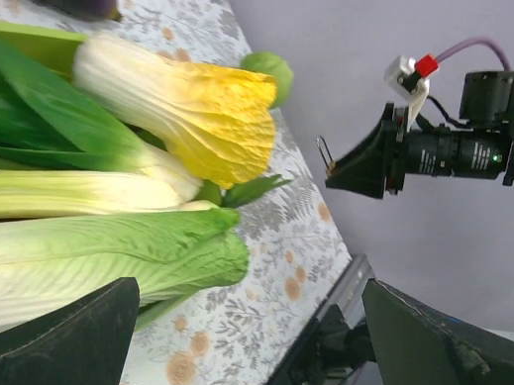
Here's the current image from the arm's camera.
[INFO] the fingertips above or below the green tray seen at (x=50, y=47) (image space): below
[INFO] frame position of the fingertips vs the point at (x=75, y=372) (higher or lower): higher
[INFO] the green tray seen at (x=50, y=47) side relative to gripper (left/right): left
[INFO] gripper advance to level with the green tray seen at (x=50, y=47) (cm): 28.1
